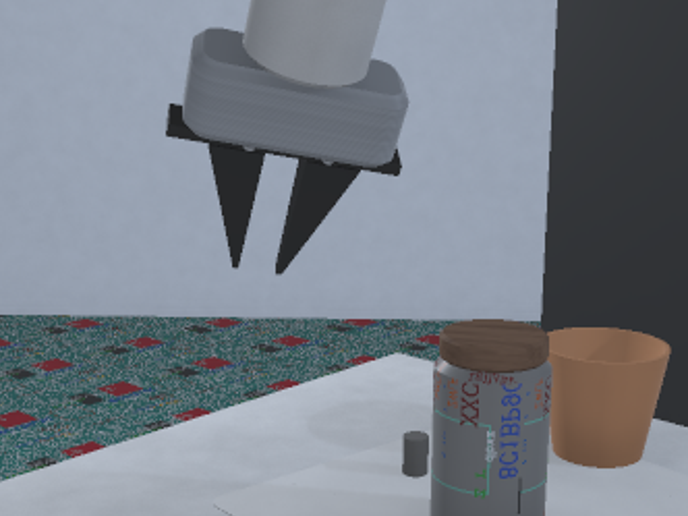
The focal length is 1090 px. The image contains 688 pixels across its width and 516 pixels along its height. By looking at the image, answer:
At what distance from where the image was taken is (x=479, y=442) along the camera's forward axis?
1.947 feet

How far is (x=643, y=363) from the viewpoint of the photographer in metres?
0.700

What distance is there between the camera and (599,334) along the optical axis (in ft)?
2.565

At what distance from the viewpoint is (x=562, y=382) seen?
0.720 meters

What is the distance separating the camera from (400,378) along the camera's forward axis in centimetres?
92.5

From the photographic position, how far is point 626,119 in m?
1.093
